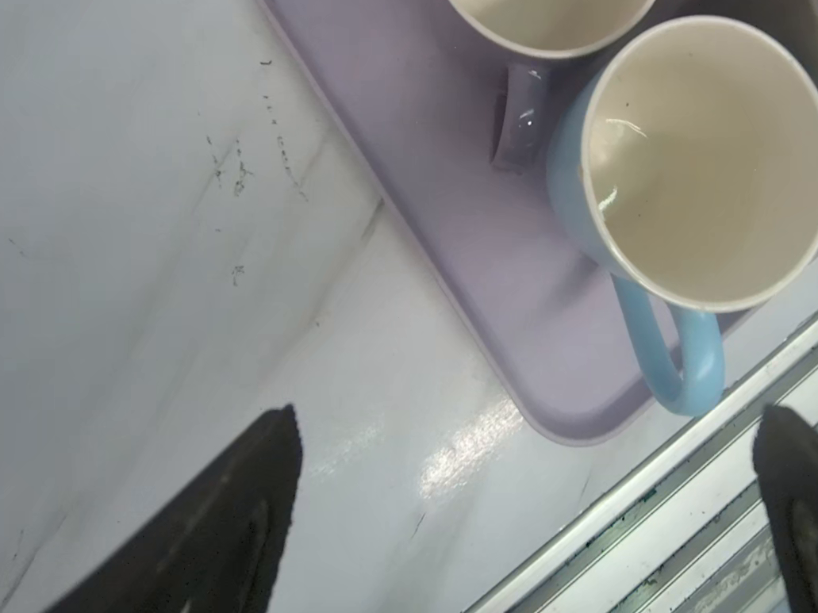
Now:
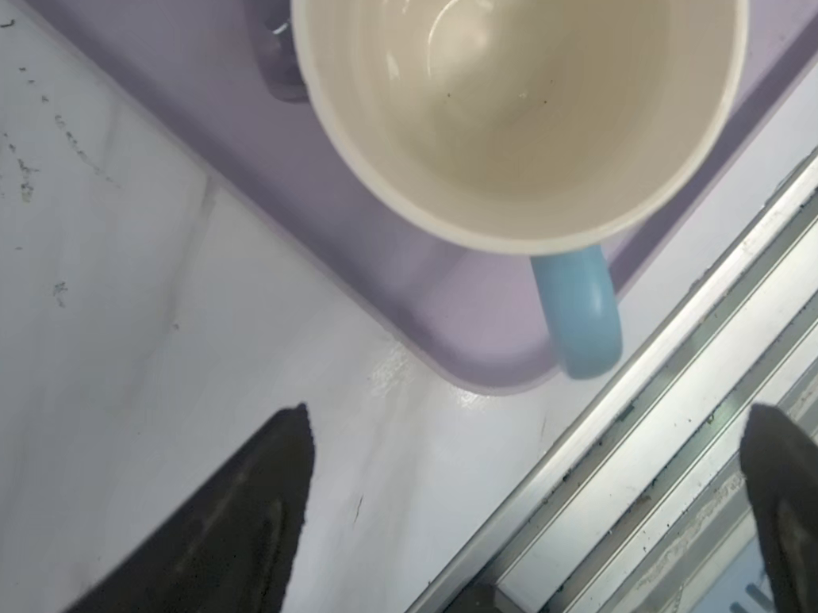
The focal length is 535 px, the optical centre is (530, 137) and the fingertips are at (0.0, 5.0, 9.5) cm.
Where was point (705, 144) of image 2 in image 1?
[799, 269]
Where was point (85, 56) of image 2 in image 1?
[327, 100]
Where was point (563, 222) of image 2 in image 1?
[687, 290]
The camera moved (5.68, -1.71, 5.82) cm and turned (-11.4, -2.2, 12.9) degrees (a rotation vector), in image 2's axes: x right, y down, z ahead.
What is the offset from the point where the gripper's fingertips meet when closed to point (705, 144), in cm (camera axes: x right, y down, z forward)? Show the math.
Match in image 1: (799, 269)
Lens distortion: small
Without the rotation = (799, 269) rotated by (11.4, 2.2, -12.9) degrees = (831, 97)
Parallax in x = 831 - 705 = 126 px
Pixels from centre = 831 - 530 = 301 px
Depth = (focal length * move right - pixels from centre * move ahead) / parallax = (535 * 5.68 - 301 * 5.82) / 126 = (3038.8 - 1751.82) / 126 = 1286.98 / 126 = 10.2 cm
Right of the camera = (x - centre x) * depth / focal length = (705 - 530) * 10.2 / 535 = 3.3 cm
Down from the camera = (y - centre y) * depth / focal length = (144 - 137) * 10.2 / 535 = 0.1 cm
Offset = (right, down, depth) - fingertips = (3.3, 0.1, 10.2) - (0.0, 5.0, 9.5) = (3.3, -4.9, 0.7) cm
Between the fingers? no
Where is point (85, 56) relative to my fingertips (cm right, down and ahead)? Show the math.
Match in image 1: (327, 100)
Lens distortion: small
Without the rotation = (327, 100) rotated by (11.4, 2.2, -12.9) degrees = (330, 38)
Parallax in x = 330 - 85 = 245 px
Pixels from centre = 330 - 530 = -200 px
Depth = (focal length * move right - pixels from centre * move ahead) / parallax = (535 * 5.68 - (-200) * 5.82) / 245 = (3038.8 - (-1164)) / 245 = 4202.8 / 245 = 17.2 cm
Right of the camera ~ -14.3 cm
Down from the camera ~ -2.4 cm
Offset = (right, down, depth) - fingertips = (-14.3, -2.4, 17.2) - (0.0, 5.0, 9.5) = (-14.3, -7.4, 7.7) cm
Between the fingers? no
